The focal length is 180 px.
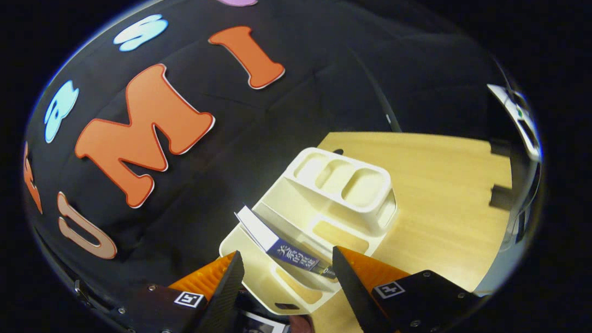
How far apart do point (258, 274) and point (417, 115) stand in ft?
3.778

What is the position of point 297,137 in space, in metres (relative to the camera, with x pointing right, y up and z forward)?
(0.009, 0.127, 0.666)

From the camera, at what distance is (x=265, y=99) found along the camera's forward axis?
53.4 centimetres

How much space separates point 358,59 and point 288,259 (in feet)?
3.285

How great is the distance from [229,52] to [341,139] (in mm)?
578

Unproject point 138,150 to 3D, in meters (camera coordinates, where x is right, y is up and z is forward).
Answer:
(-0.400, 0.058, 0.316)

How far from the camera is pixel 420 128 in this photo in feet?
2.883

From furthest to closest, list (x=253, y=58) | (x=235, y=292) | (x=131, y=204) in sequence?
1. (x=253, y=58)
2. (x=131, y=204)
3. (x=235, y=292)

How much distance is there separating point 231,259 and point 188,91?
1.558ft

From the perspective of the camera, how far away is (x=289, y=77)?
57.0 cm

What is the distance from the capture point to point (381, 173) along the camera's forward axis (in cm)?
30.7

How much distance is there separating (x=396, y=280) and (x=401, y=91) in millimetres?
1031

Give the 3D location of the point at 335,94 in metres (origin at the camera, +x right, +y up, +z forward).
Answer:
(0.188, 0.375, 0.735)

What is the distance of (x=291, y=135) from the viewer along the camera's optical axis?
642mm

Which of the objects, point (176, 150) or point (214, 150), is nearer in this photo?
point (176, 150)

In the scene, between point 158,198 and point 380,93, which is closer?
point 158,198

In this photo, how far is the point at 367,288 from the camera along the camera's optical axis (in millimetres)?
67

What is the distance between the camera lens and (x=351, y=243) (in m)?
0.355

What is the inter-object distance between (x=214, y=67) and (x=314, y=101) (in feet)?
1.366

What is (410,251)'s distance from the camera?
0.261 metres

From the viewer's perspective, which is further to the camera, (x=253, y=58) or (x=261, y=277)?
(x=253, y=58)

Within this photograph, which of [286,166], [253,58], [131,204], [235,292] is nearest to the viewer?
[235,292]

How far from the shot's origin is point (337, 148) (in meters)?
0.696
